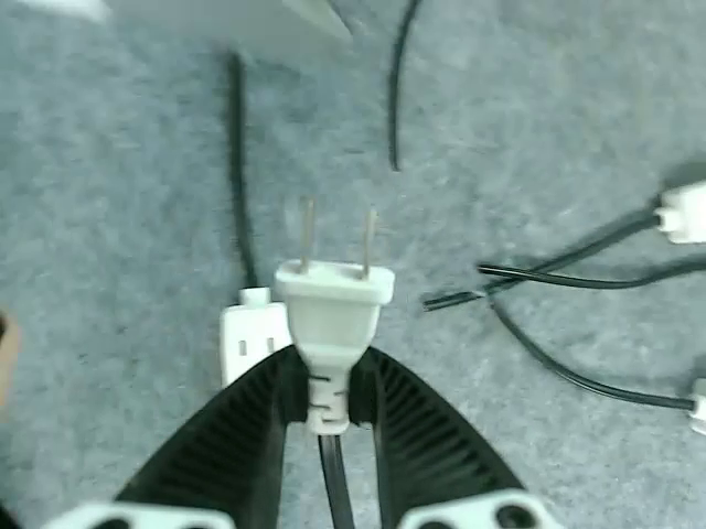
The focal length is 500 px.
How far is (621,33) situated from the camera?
0.256m

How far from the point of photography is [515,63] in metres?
0.247

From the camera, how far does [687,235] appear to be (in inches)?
9.78

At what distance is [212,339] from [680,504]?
258 millimetres

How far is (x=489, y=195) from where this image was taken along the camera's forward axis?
245mm

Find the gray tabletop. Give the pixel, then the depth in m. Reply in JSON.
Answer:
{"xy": [121, 198], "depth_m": 0.221}

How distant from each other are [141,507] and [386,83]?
0.207 metres

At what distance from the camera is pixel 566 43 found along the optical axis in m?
0.251

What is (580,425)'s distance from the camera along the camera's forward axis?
253 mm

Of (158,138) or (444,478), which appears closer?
(444,478)

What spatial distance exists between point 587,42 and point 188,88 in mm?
197

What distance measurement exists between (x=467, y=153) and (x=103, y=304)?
18.1cm

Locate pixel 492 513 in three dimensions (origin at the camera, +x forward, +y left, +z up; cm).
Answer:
(7.4, -1.9, -3.7)

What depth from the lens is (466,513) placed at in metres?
0.076

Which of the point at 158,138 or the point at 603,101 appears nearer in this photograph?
the point at 158,138

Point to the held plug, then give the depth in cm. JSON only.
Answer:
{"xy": [334, 292], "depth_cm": 11.7}

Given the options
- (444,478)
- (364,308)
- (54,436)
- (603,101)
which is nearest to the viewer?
(444,478)

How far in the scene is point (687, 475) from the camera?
10.45 inches

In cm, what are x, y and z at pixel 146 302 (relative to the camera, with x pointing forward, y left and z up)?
(22.2, 9.7, -1.7)
